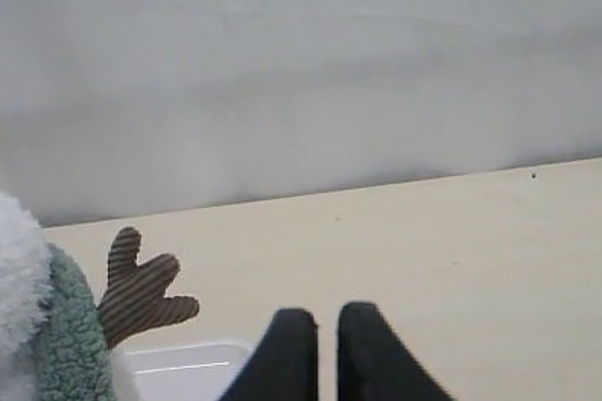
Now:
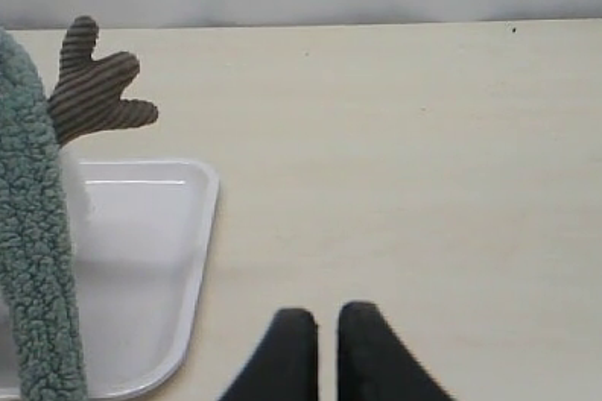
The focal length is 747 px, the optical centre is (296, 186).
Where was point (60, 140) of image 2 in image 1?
[110, 345]
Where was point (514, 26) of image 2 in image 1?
[534, 172]
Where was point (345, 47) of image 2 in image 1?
[373, 209]
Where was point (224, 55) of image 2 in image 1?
[258, 229]
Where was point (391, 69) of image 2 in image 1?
[419, 226]
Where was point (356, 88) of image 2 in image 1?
[387, 249]
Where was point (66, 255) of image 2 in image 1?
out of view
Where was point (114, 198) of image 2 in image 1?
[164, 386]
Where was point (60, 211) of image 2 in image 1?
out of view
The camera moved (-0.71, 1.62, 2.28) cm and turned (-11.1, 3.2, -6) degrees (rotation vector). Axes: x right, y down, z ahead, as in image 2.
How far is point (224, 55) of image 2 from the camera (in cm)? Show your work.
In image 1: (258, 229)
Lens distortion: small
Without the rotation = (258, 229) rotated by (11.1, -3.2, 6) degrees = (219, 77)
Shift in y = 77 - 55 = 22 px
Pixels from centre = 77 - 186 = -109 px
Depth = (focal length * move down - pixels from centre * move ahead) / shift = (747 * 1.62 - (-109) * 2.28) / 22 = (1210.14 - (-248.52)) / 22 = 1458.66 / 22 = 66.3 cm
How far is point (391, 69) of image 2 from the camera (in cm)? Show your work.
In image 1: (419, 226)
Lens distortion: small
Without the rotation = (419, 226) rotated by (11.1, -3.2, 6) degrees = (380, 92)
Shift in y = 92 - 69 = 23 px
Pixels from centre = 92 - 186 = -94 px
Depth = (focal length * move down - pixels from centre * move ahead) / shift = (747 * 1.62 - (-94) * 2.28) / 23 = (1210.14 - (-214.32)) / 23 = 1424.46 / 23 = 61.9 cm
